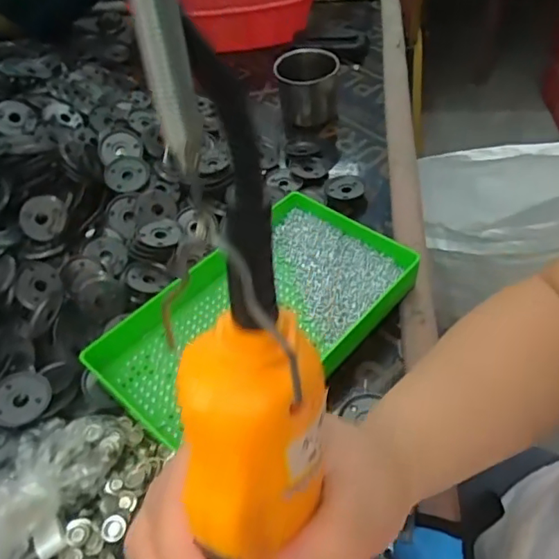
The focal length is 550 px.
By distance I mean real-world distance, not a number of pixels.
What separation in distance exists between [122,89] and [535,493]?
2.031 feet

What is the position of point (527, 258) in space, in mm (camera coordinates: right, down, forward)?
(349, -29, 749)

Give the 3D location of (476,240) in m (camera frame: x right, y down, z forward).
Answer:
(0.273, -0.055, 0.739)

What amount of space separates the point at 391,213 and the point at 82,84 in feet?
1.33

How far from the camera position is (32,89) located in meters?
0.61

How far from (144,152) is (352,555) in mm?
501

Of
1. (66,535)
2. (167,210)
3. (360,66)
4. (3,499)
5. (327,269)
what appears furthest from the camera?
(360,66)

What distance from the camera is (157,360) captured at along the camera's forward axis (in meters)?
0.45

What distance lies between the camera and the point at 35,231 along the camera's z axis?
49.7 centimetres

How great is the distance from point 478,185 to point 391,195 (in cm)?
31.6

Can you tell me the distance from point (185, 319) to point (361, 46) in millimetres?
505

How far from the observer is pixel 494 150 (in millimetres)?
769

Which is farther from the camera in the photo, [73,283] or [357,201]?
[357,201]

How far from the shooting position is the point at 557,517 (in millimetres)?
352

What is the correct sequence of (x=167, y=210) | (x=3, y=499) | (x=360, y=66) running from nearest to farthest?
1. (x=3, y=499)
2. (x=167, y=210)
3. (x=360, y=66)

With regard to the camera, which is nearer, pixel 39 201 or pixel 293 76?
pixel 39 201

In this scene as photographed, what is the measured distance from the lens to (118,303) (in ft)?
1.59

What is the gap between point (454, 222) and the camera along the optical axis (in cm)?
87.7

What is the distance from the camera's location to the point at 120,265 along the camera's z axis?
51.1 cm

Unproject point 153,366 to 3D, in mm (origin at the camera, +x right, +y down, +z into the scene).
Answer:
(-99, 68, 444)

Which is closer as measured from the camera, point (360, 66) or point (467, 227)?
point (360, 66)

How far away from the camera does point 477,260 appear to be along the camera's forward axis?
2.535ft

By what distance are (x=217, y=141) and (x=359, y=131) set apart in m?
0.17
